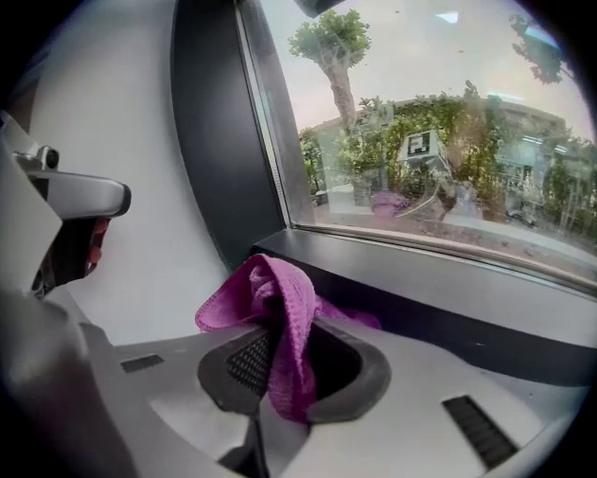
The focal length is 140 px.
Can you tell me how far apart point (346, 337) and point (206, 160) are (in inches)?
8.75

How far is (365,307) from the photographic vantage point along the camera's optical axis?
0.346 feet

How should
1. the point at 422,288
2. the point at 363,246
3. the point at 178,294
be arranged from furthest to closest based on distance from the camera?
the point at 178,294
the point at 363,246
the point at 422,288

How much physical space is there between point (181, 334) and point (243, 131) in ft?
0.971

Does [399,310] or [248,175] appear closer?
[399,310]

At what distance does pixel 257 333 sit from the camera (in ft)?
0.239

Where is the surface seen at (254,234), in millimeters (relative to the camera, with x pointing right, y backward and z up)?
(-67, -214, 7)

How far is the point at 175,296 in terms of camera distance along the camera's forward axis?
0.171 meters

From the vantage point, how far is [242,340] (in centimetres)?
6.3

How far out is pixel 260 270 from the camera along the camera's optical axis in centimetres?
10.3

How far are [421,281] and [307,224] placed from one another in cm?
18.1

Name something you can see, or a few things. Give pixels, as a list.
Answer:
- purple cloth (281, 305)

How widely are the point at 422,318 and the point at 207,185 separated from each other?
0.248 m

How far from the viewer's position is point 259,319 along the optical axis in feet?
0.286

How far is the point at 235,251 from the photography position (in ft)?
0.641

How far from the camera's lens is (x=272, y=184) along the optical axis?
0.728ft

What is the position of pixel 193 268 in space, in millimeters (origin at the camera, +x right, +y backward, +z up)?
(-164, -191, -45)

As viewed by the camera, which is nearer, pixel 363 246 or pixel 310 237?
pixel 363 246
